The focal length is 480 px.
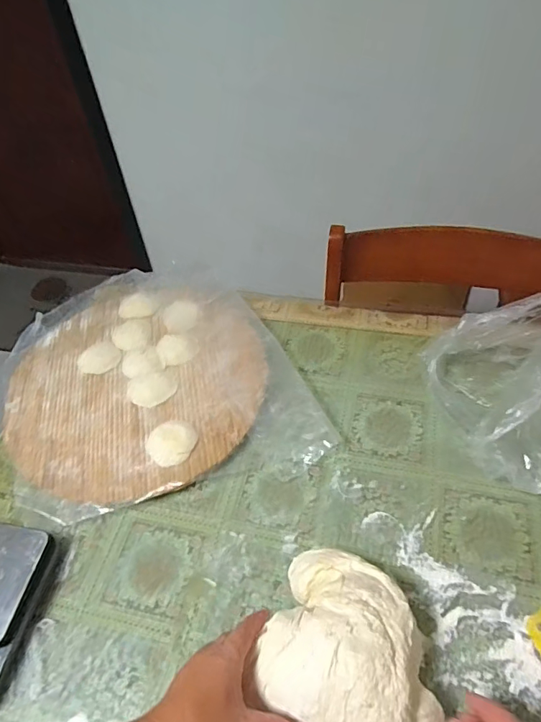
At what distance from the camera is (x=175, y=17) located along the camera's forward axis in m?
1.17

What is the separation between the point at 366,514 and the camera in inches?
23.61

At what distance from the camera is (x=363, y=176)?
4.878 ft

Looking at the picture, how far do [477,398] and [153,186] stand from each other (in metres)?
1.21

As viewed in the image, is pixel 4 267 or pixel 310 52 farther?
pixel 4 267

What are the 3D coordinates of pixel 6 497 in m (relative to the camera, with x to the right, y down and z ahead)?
(-0.360, 0.186, 0.644)

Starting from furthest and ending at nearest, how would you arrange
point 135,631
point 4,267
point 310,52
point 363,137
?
point 4,267 → point 363,137 → point 310,52 → point 135,631

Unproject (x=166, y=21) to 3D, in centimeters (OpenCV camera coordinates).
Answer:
(-25.6, -83.0, 117.9)

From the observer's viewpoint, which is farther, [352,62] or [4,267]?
[4,267]

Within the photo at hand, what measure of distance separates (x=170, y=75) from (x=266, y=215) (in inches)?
18.68

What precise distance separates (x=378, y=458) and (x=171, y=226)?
1183mm

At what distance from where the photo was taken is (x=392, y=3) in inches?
48.21

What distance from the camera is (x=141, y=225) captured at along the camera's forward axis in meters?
1.59

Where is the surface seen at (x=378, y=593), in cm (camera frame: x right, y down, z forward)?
(10.8, 23.1, 47.8)

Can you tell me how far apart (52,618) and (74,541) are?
0.09 m

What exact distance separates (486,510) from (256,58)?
124.8cm

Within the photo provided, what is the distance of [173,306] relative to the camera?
83.7 cm

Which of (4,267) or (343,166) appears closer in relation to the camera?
(343,166)

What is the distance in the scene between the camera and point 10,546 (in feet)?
1.85

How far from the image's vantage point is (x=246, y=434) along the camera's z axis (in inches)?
26.30

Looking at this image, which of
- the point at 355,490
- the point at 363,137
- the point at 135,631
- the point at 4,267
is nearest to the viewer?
the point at 135,631

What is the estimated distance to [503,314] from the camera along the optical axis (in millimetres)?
613

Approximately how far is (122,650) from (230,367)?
15.35 inches
